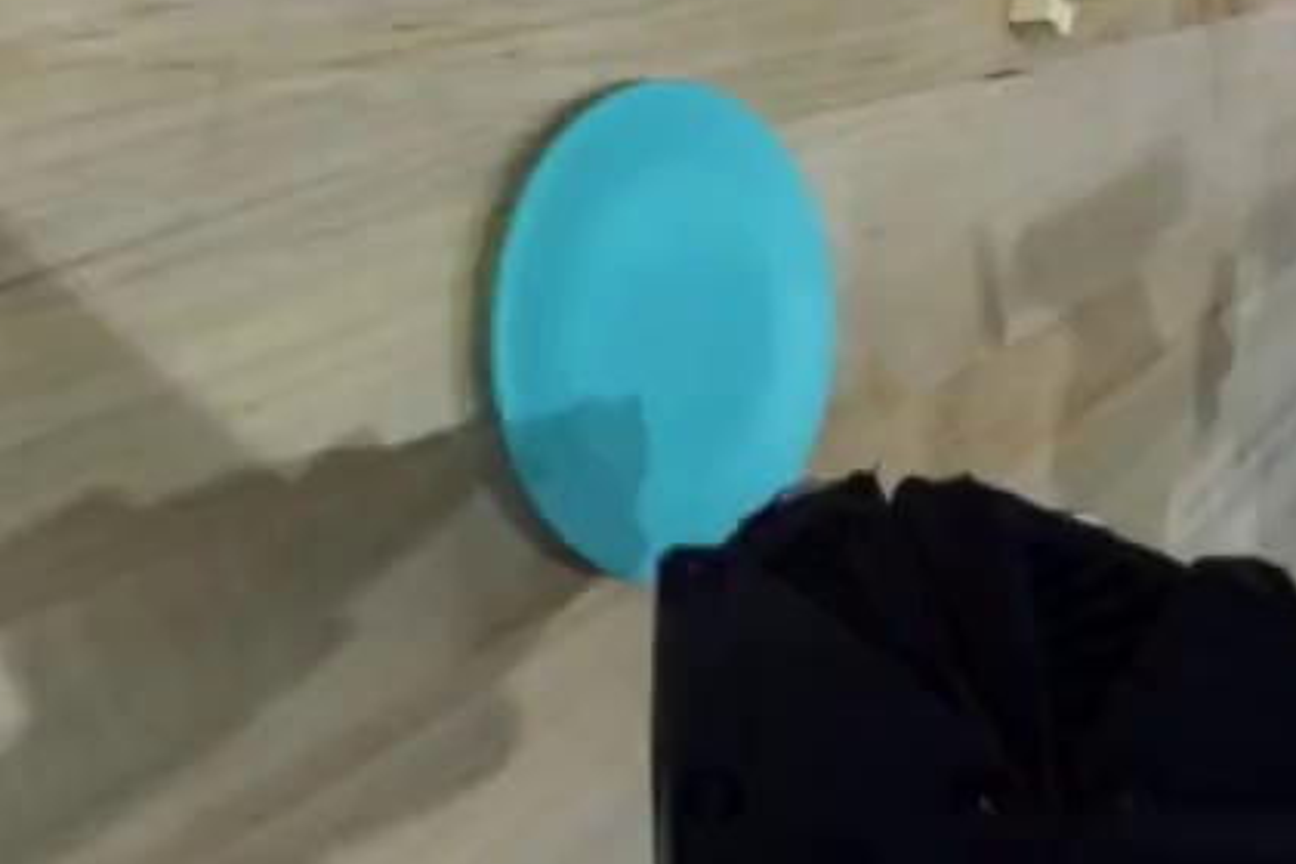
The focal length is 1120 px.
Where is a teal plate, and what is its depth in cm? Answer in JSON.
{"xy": [664, 322], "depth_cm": 26.1}
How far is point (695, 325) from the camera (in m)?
0.269
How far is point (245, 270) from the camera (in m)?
0.192
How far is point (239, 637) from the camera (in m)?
0.197
